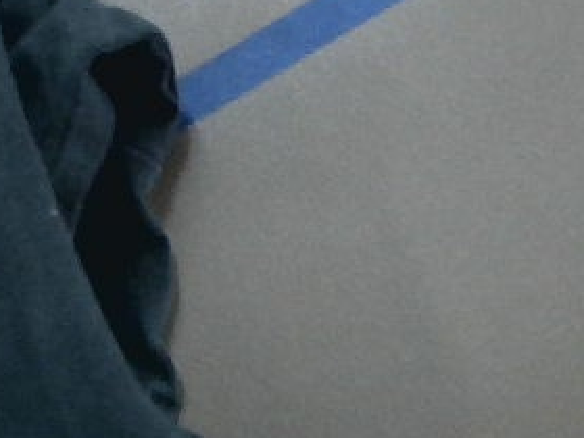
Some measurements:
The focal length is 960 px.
The spot at pixel (222, 434) is at a depth of 7.1 in.
From where the picture was taken, the spot at pixel (480, 107) is about 7.3 in away.
From where the picture was taken, the spot at pixel (107, 370) is about 6.5 in away.
The distance between the camera and the spot at pixel (311, 101) comes out to 7.4 in.
Straight-line distance, the spot at pixel (341, 341) to the spot at pixel (107, 370): 1.7 in.
The distance between the camera and the spot at pixel (138, 416) comes out to 6.5 in.
In this image, the depth of the spot at pixel (341, 341) is roughly 7.1 in.
